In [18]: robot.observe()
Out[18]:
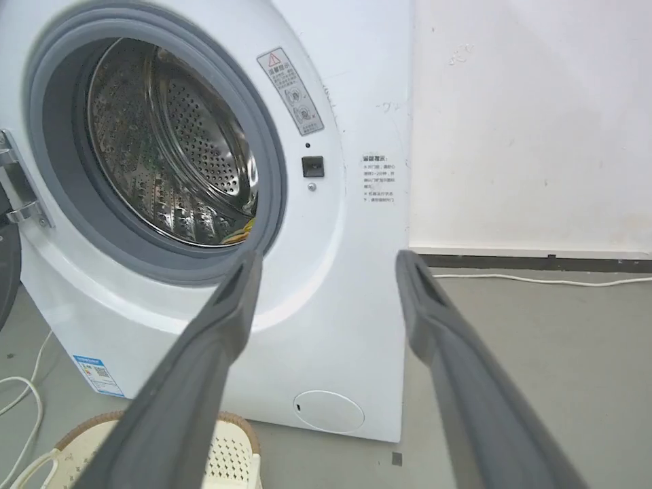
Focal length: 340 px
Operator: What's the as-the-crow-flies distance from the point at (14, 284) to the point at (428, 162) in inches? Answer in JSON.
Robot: {"value_in": 32.2}
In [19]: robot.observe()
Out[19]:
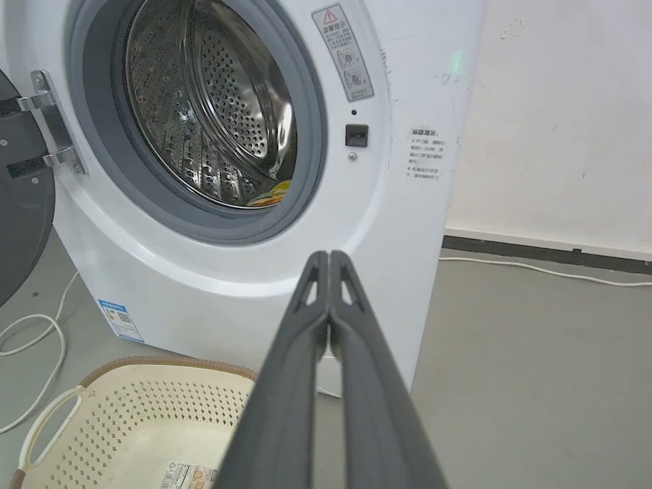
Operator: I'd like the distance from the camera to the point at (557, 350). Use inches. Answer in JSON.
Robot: {"value_in": 26.5}
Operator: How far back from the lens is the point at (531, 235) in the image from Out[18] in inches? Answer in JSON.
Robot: {"value_in": 33.6}
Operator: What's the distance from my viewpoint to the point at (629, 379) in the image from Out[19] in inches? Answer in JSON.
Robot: {"value_in": 24.1}
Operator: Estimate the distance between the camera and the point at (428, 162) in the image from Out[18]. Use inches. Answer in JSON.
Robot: {"value_in": 32.1}
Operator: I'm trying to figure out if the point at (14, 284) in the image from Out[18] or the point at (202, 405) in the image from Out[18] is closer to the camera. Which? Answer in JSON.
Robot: {"value": "point at (202, 405) in the image from Out[18]"}
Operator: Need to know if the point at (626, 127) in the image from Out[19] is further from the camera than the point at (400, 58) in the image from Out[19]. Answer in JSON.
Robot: {"value": true}
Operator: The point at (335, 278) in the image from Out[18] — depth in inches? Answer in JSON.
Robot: {"value_in": 15.1}
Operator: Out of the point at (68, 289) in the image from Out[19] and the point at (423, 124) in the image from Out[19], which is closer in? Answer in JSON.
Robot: {"value": "point at (423, 124) in the image from Out[19]"}
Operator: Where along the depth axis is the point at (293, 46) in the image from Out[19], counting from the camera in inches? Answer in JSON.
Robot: {"value_in": 11.8}
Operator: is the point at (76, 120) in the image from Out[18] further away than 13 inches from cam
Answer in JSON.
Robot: {"value": true}
